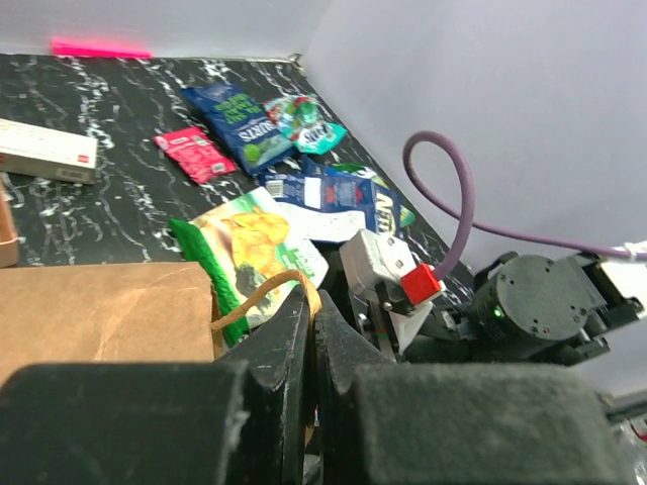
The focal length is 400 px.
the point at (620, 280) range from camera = 12.4 inches
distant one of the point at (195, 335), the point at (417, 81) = the point at (417, 81)
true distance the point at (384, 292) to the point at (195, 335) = 4.3 inches
